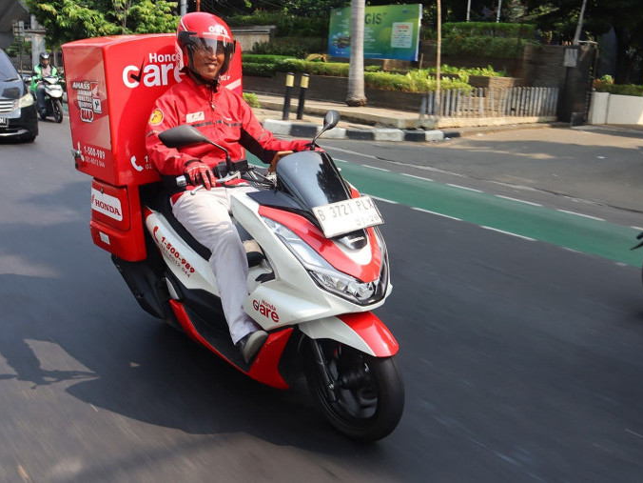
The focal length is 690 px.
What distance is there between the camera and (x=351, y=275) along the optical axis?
9.28 feet

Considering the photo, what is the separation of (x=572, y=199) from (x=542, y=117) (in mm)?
10345

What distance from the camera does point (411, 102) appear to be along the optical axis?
59.9ft

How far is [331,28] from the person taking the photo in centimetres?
2436

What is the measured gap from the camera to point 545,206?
8.73 m

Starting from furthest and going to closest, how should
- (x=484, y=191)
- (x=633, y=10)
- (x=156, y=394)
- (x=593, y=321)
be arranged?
(x=633, y=10) > (x=484, y=191) > (x=593, y=321) > (x=156, y=394)

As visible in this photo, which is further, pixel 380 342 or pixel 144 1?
pixel 144 1

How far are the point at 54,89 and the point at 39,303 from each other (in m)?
11.4

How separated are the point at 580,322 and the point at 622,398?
114 cm

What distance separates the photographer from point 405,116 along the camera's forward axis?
16.6 metres

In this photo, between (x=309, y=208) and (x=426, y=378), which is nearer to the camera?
(x=309, y=208)

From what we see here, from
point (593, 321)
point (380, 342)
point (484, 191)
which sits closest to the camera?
point (380, 342)

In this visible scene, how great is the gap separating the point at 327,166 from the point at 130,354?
1.65m

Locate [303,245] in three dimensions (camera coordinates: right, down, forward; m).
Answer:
(-0.07, 0.02, 2.90)

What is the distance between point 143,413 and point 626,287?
3.98 m

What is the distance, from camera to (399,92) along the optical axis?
60.8 ft

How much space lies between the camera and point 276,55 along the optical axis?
27.1 metres

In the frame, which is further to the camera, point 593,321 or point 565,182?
point 565,182

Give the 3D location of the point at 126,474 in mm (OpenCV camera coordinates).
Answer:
(-791, 943, 2788)

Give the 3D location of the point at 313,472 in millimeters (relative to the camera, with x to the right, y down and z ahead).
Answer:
(-33, 950, 2826)

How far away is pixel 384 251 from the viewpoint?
3.15 metres

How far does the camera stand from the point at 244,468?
2.85m

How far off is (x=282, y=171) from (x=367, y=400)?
1095 mm
